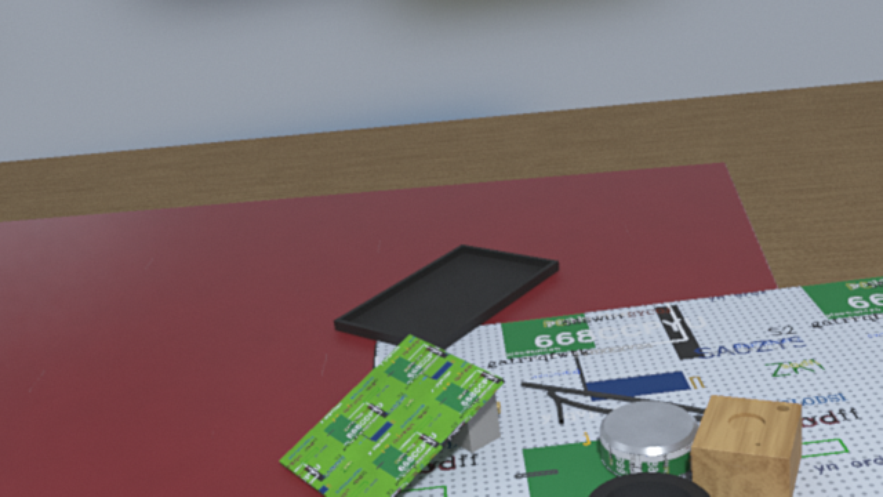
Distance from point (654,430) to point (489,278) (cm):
46.3
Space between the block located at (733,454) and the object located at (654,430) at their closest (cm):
0.5
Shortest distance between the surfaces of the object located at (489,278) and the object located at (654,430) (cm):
26.5
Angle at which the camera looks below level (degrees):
21
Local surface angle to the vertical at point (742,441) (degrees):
90
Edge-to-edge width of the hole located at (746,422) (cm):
3.0
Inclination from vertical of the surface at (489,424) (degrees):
0
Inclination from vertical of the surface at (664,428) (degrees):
90
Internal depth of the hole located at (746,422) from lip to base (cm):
0.4
